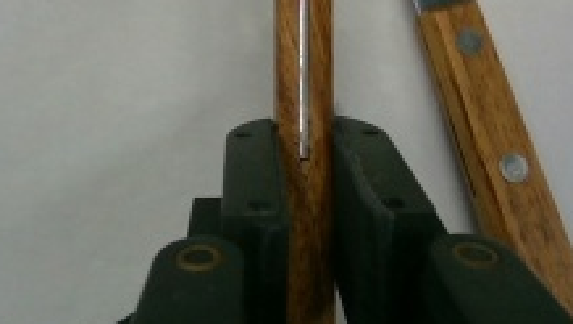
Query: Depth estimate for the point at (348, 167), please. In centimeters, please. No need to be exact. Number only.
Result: 8
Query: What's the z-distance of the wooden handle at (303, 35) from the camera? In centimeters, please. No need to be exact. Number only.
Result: 9
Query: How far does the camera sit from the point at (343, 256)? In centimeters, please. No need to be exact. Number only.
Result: 9
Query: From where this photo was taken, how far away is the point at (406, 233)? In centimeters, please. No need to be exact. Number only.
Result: 7
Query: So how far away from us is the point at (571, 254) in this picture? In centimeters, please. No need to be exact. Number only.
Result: 12
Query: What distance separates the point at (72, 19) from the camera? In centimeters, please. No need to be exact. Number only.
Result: 12
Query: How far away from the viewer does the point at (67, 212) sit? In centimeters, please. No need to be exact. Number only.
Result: 12
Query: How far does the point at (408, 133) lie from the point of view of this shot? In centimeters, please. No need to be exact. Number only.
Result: 13
